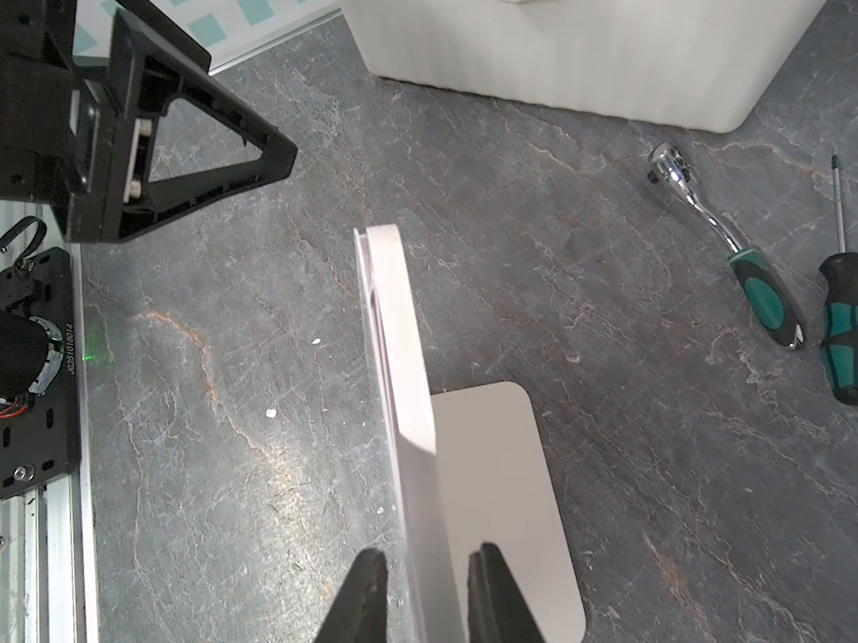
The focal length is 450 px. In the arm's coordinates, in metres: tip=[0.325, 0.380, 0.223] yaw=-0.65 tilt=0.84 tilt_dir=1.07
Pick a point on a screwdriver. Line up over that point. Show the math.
Screwdriver: at (850, 348)
Spot straight below the gripper: (479, 538)
Gap right in the image ≈ 0.221 m
Gap up in the image ≈ 0.100 m
Image right, in the arm's axes = (cos(yaw), sin(yaw)) = (cos(-0.65), sin(-0.65)) = (0.796, -0.605)
Image up, in the arm's axes = (-sin(yaw), cos(yaw)) = (0.605, 0.796)
Move = gap right * image right + gap up * image up = 0.221 * (0.796, -0.605) + 0.100 * (0.605, 0.796) = (0.236, -0.054) m
Goal = tip + move = (0.325, 0.380) + (0.236, -0.054) = (0.561, 0.326) m
Distance to move = sqrt(0.236^2 + (-0.054)^2) = 0.242 m
Lined up before moving (within 0.02 m)? 0.242 >= 0.02, so no
